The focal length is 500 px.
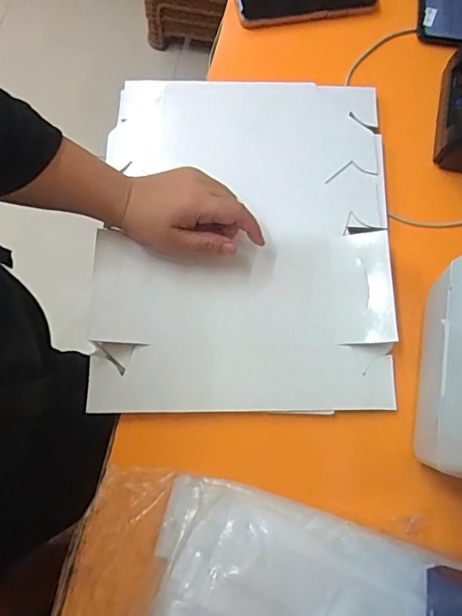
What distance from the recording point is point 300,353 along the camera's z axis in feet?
1.556

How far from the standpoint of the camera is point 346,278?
472 mm

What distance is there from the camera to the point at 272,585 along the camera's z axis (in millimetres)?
404

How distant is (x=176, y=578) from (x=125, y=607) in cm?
4.2

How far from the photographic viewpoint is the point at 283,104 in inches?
20.46

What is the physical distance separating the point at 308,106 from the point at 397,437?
348 millimetres

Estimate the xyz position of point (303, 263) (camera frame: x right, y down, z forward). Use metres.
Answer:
(0.071, -0.045, 0.483)

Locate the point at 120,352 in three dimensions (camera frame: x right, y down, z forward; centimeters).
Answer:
(-9.9, 3.8, 45.3)

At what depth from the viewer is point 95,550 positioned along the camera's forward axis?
1.345ft

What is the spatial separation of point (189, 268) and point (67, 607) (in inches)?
11.42

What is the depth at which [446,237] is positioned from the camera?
555 mm

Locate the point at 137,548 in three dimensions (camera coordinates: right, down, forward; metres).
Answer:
(-0.073, 0.189, 0.413)

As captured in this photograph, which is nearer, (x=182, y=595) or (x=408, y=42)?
(x=182, y=595)

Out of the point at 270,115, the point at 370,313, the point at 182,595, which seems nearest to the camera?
the point at 182,595

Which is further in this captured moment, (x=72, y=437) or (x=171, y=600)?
(x=72, y=437)

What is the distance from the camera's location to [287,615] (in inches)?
15.62

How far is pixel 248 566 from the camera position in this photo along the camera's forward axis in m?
0.409

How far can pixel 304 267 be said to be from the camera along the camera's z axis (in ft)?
1.581

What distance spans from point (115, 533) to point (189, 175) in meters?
0.312

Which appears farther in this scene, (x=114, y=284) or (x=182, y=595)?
(x=114, y=284)

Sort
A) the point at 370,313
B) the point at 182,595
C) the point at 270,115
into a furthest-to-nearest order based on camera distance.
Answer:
the point at 270,115
the point at 370,313
the point at 182,595

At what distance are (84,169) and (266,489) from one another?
1.035 feet

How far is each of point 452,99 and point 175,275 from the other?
0.340 meters
